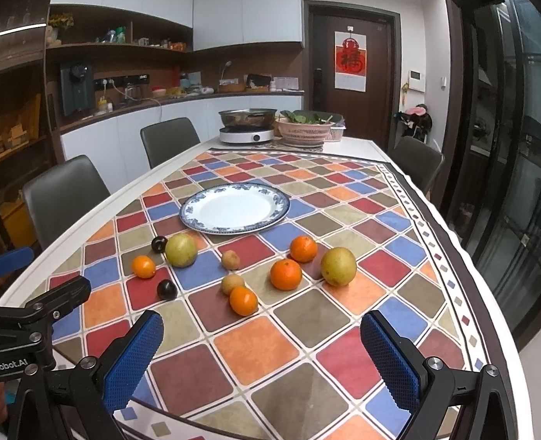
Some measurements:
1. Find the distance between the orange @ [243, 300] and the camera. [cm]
About 25.0 centimeters.
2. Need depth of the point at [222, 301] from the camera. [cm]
About 27.9 centimeters.
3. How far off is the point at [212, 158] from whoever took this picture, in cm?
About 83.3 centimeters.
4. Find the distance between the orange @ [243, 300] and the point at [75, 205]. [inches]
About 35.8 inches.
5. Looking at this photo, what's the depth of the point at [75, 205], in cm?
About 72.9 centimeters.
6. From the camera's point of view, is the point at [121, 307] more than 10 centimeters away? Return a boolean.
True
